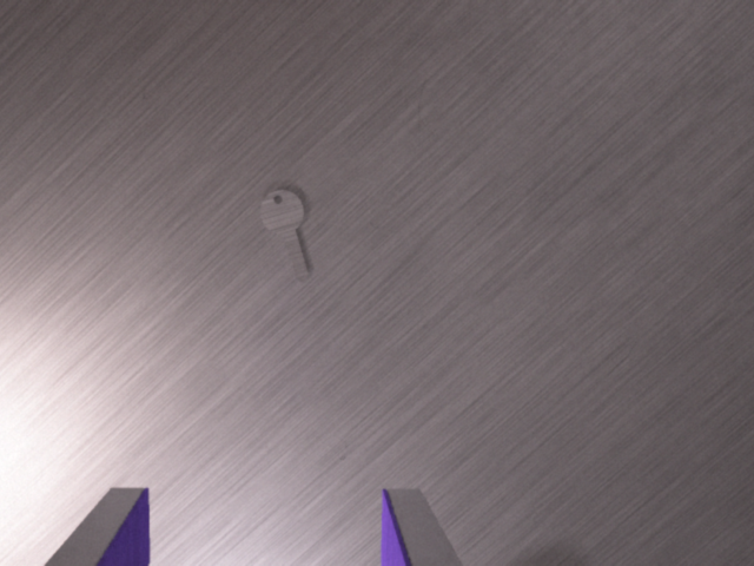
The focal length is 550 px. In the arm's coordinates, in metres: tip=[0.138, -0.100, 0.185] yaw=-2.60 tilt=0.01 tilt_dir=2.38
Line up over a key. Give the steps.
Key: at (286, 225)
Going straight down, the gripper lands at: (282, 395)
Error right in the image ≈ 0.001 m
Error up in the image ≈ 0.082 m
Image right, in the arm's axes = (cos(yaw), sin(yaw)) = (cos(-2.60), sin(-2.60)) = (-0.857, -0.516)
Image up, in the arm's axes = (-sin(yaw), cos(yaw)) = (0.516, -0.857)
Move = error right × image right + error up × image up = 0.001 × (-0.857, -0.516) + 0.082 × (0.516, -0.857) = (0.041, -0.071) m
Goal = tip + move = (0.138, -0.100) + (0.041, -0.071) = (0.179, -0.171) m
Distance to move = √(0.041² + (-0.071)²) = 0.082 m
Lined up already (within 0.02 m)? 0.082 ≥ 0.02, so no
